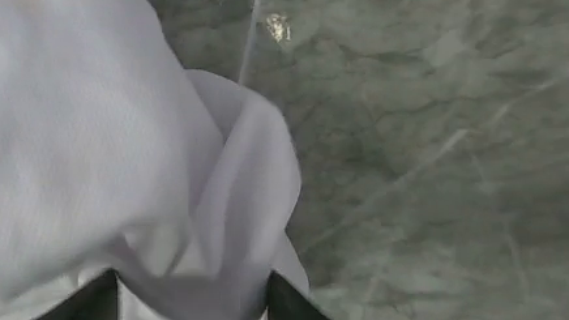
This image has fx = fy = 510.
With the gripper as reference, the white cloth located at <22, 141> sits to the left.
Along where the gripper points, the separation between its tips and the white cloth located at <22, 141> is 13 mm.
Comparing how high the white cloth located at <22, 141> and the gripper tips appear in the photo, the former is higher.
